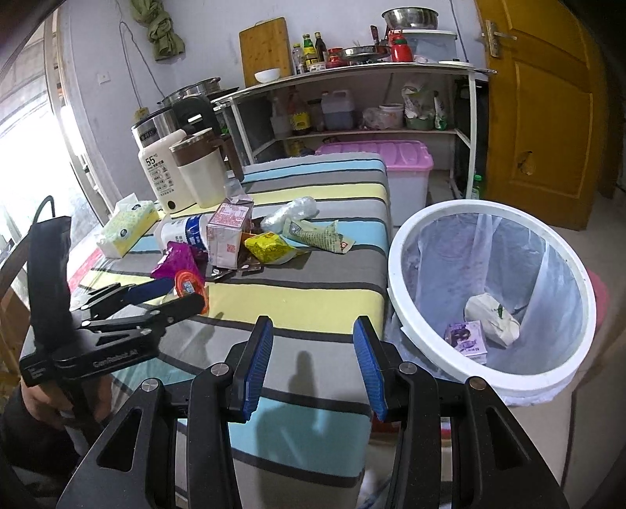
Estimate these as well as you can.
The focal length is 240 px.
Q: How far is the cup near x=188, y=284 from me, looking through this camera? Reply in plain English.
A: About 20.7 centimeters.
Q: distance from camera to the white wad near x=493, y=319? Reply in plain English.
A: 24.6 centimeters from the camera.
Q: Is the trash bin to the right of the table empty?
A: No
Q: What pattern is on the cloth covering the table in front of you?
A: Striped
Q: Camera-wise, the small purple box near x=468, y=341 or the bin near x=395, y=274, which is closer? Reply in plain English.
A: The bin is the nearer one.
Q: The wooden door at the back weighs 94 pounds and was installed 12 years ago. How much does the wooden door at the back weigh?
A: The wooden door weighs 94 pounds.
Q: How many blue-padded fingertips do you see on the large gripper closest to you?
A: There are two blue-padded fingertips.
